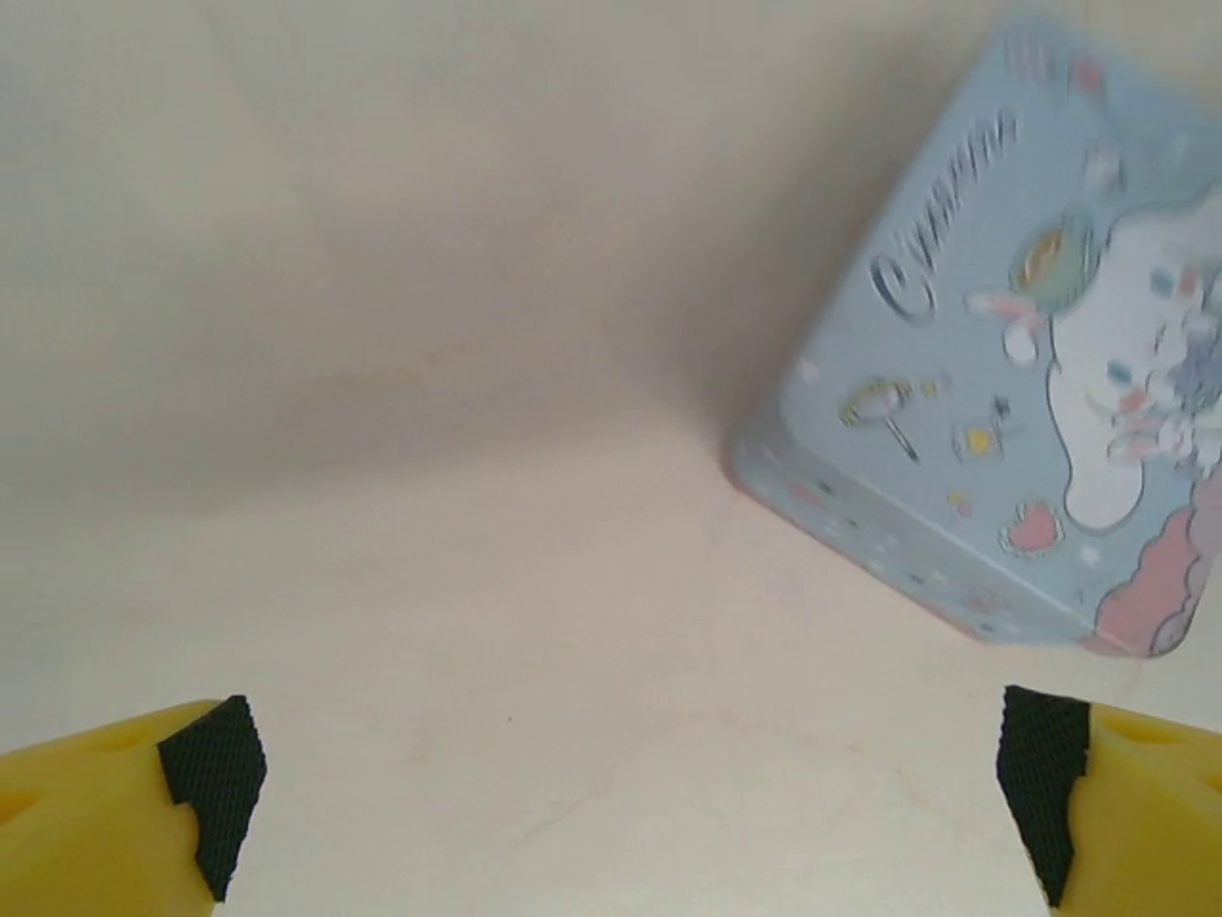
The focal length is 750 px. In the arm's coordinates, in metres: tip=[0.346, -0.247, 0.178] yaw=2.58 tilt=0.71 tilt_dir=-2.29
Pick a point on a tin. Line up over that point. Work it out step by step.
Tin: at (1032, 365)
Where the gripper would land: (561, 683)
Gap right in the picture ≈ 0.131 m
Gap up in the picture ≈ 0.088 m
Picture right, in the arm's axes = (cos(yaw), sin(yaw)) = (cos(2.58), sin(2.58)) = (-0.846, 0.533)
Picture up, in the arm's axes = (-sin(yaw), cos(yaw)) = (-0.533, -0.846)
Move = gap right × picture right + gap up × picture up = 0.131 × (-0.846, 0.533) + 0.088 × (-0.533, -0.846) = (-0.158, -0.005) m
Target = tip + move = (0.346, -0.247) + (-0.158, -0.005) = (0.188, -0.252) m
Distance to move = √((-0.158)² + (-0.005)²) = 0.158 m
Already lined up (within 0.02 m)? 0.158 ≥ 0.02, so no
